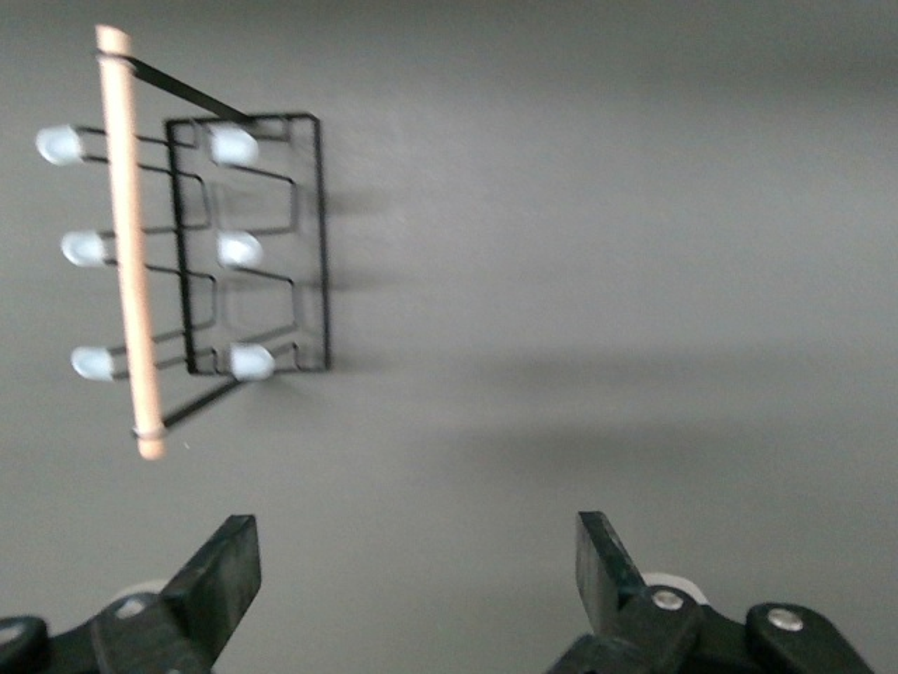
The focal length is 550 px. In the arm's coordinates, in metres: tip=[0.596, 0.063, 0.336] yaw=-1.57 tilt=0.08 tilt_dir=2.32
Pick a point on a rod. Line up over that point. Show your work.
Rod: pixel (114, 45)
Going straight down, the gripper lands at: (462, 359)
Error right in the picture ≈ -0.182 m
Error up in the picture ≈ 0.210 m
Picture right, in the arm's axes = (cos(yaw), sin(yaw)) = (cos(-1.57), sin(-1.57)) = (0.001, -1.000)
Picture up, in the arm's axes = (-sin(yaw), cos(yaw)) = (1.000, 0.001)
Move = error right × picture right + error up × picture up = -0.182 × (0.001, -1.000) + 0.210 × (1.000, 0.001) = (0.210, 0.182) m
Goal = tip + move = (0.596, 0.063) + (0.210, 0.182) = (0.806, 0.245) m
Length of the move = √(0.210² + 0.182²) = 0.278 m
Lined up already (within 0.02 m)? 0.278 ≥ 0.02, so no
